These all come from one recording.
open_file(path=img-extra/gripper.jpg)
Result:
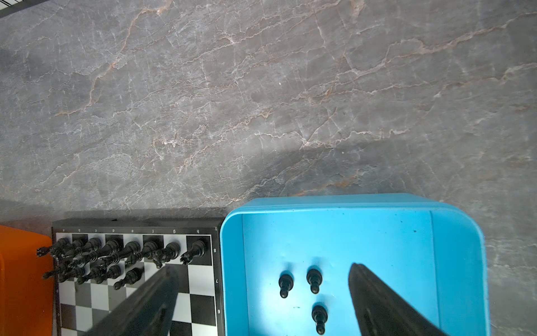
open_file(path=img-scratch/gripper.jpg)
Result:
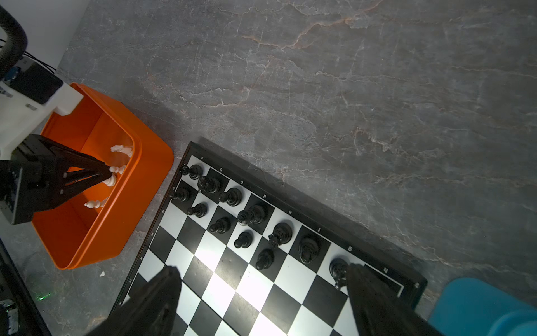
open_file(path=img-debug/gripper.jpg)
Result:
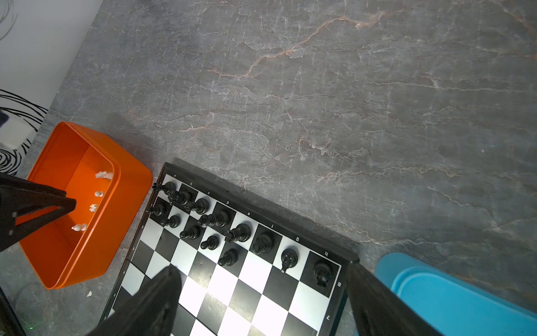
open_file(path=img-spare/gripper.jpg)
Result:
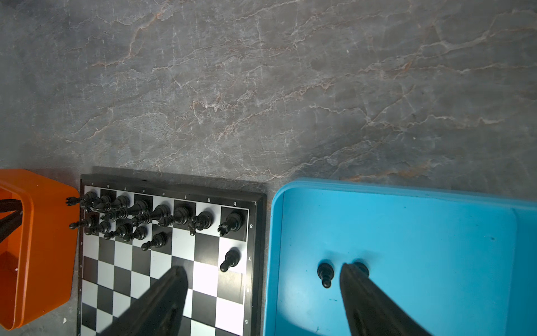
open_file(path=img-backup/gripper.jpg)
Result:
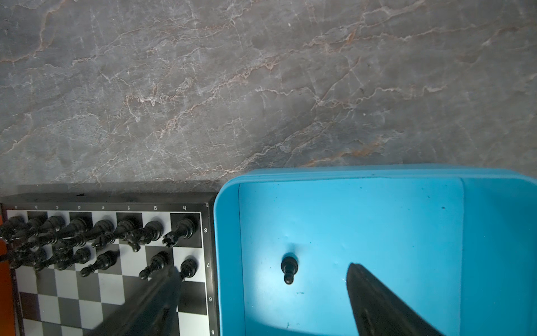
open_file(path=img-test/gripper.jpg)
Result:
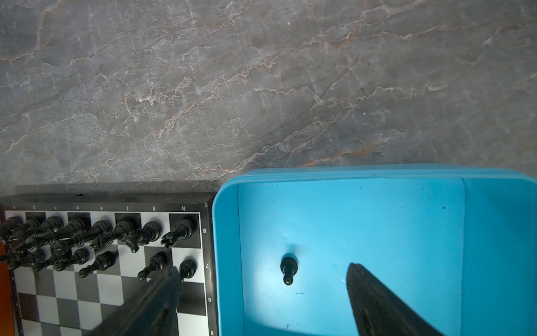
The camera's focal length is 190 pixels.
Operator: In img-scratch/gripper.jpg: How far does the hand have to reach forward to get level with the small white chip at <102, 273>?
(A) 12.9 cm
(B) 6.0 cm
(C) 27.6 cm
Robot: (A)
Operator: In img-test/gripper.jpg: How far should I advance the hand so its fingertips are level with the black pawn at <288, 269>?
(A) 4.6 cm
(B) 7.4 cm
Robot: (A)
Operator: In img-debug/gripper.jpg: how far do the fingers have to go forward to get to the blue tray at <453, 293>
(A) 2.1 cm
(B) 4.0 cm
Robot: (B)
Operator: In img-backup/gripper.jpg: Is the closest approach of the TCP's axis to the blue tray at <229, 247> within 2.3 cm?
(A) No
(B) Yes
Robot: (A)
